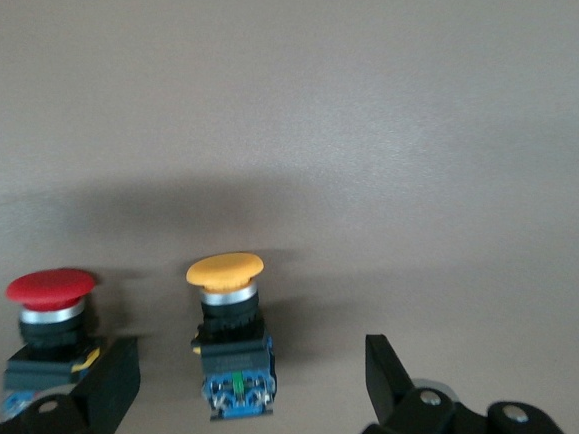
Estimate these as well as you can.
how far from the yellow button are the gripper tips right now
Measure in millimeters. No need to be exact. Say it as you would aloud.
Thirty-six millimetres.
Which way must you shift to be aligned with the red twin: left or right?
Left.
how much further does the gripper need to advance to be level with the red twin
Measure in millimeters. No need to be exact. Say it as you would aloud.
Twenty-eight millimetres.
